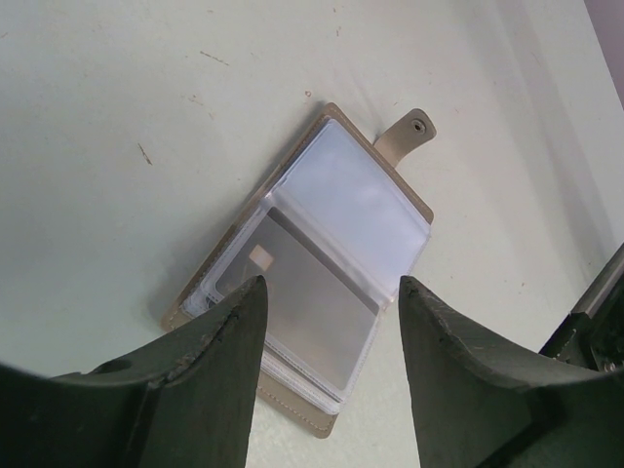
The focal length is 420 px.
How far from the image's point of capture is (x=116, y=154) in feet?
0.617

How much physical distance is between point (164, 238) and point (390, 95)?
0.187m

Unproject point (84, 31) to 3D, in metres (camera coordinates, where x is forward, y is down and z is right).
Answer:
(0.191, -0.090, -0.101)

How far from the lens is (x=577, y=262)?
399mm

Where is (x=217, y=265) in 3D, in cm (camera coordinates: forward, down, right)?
(19.1, 1.4, -4.2)

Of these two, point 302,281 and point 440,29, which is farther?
point 440,29

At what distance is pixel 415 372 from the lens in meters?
0.111

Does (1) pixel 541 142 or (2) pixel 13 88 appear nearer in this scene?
(2) pixel 13 88

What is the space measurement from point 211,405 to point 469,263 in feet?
0.864

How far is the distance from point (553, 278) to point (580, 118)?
220 mm

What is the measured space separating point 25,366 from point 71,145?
8.8cm

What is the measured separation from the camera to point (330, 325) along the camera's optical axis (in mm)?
218

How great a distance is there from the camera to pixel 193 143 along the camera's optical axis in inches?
8.18

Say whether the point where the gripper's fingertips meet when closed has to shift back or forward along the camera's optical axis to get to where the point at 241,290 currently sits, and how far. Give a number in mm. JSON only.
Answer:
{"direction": "back", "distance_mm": 20}

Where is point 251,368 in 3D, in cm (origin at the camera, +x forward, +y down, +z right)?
(11.8, 3.8, -1.7)

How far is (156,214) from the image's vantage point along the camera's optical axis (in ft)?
0.631

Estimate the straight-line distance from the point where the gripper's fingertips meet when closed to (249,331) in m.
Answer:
0.042

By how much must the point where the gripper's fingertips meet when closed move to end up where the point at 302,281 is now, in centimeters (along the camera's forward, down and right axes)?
(6.5, 0.6, -1.2)

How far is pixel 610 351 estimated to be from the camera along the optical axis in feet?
1.239

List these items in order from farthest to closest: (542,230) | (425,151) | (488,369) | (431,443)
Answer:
(542,230), (425,151), (431,443), (488,369)

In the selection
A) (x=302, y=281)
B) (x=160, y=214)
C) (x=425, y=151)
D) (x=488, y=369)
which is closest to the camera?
(x=488, y=369)

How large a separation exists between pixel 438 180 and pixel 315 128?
0.114 m

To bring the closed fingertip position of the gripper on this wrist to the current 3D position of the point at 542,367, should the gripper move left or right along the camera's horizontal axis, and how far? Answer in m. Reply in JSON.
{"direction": "right", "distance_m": 0.031}

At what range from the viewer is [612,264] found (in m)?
0.441

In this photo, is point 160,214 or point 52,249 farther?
point 160,214

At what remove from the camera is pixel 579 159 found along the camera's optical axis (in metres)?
0.444

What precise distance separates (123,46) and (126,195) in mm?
71
